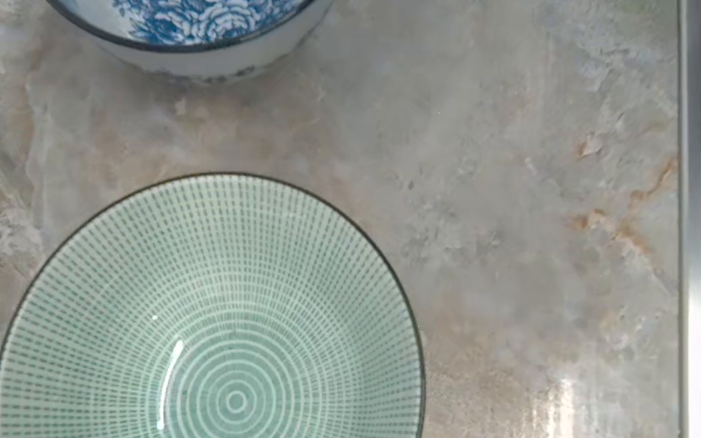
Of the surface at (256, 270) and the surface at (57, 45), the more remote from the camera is the surface at (57, 45).
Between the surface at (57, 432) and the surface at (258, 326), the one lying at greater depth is the surface at (258, 326).
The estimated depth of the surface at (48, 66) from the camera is 0.246 m.
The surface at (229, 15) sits 0.243 m from the camera.
